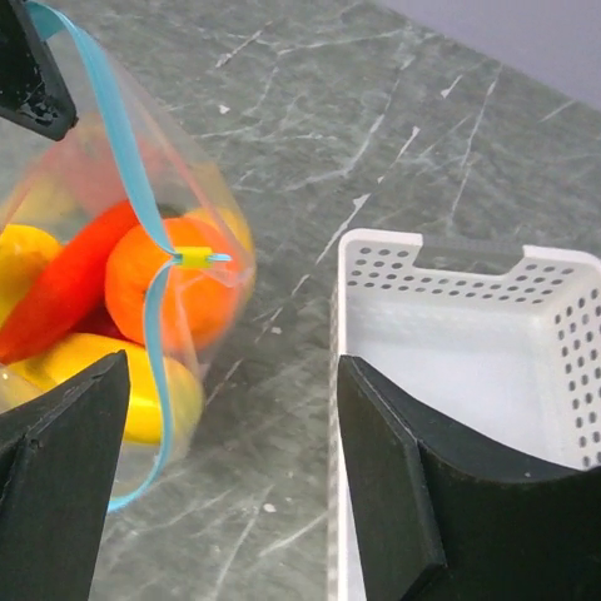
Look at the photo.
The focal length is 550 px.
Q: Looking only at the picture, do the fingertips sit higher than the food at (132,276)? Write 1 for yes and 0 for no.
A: 0
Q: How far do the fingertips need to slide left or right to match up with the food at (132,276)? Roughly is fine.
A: left 6 cm
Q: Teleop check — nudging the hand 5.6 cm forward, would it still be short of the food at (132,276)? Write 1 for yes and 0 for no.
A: 1
